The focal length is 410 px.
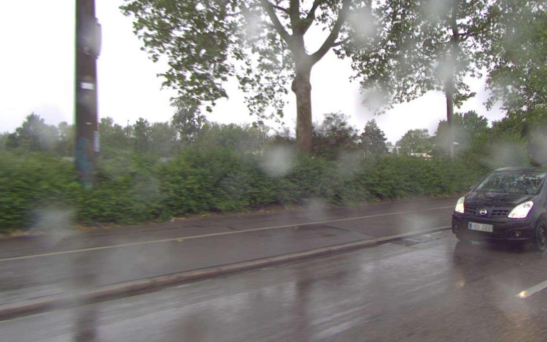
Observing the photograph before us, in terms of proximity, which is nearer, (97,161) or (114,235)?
(114,235)

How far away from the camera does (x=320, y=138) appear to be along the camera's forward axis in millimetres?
14309

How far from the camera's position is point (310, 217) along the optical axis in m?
10.6

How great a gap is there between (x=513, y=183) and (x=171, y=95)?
878 cm

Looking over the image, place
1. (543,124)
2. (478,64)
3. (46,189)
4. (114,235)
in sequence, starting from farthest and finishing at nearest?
1. (543,124)
2. (478,64)
3. (46,189)
4. (114,235)

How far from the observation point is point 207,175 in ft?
34.5

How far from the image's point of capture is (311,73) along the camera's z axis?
14.4 m

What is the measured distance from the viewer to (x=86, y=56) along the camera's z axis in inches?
358

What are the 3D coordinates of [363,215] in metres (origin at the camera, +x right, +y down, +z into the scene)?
(2.44, 1.14, 11.08)

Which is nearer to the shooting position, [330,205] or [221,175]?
[221,175]

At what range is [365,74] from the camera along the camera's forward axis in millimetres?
16892

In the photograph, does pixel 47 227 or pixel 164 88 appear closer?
pixel 47 227

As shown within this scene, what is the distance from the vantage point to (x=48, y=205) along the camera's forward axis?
27.7 ft

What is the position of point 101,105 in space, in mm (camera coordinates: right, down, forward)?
(-3738, -1377, 9316)

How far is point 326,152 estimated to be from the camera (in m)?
13.7

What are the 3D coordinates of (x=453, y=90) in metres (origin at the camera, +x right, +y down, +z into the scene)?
(8.68, -3.72, 19.26)

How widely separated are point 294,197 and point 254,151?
1.79m

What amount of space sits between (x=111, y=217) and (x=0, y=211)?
6.34 ft

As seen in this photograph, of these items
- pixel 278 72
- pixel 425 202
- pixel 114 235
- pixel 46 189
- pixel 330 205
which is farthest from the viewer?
pixel 278 72

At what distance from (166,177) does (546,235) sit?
793 cm

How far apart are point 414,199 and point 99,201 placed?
10.6m

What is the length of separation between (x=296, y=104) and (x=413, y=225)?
6.34m

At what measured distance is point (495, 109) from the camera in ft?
111
